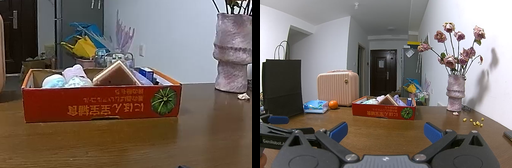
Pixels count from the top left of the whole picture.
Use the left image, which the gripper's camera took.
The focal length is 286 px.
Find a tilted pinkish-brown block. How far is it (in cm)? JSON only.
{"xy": [118, 75], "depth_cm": 54.9}
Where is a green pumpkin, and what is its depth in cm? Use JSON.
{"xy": [164, 101], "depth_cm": 57.2}
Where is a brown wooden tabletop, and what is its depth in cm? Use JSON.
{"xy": [85, 147], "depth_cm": 44.7}
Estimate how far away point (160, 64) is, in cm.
181.8
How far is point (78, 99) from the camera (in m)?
0.549
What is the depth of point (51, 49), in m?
4.883
